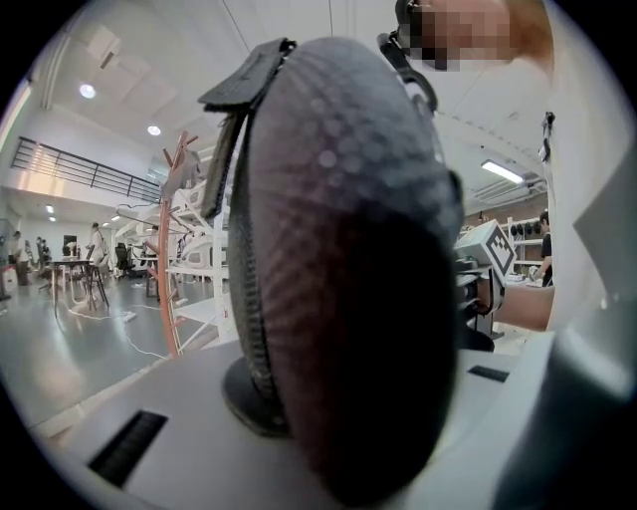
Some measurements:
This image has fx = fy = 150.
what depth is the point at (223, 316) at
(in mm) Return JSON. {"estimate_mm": 828}
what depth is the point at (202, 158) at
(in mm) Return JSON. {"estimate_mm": 882}
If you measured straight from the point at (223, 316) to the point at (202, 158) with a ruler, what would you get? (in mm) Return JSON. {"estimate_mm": 1196}
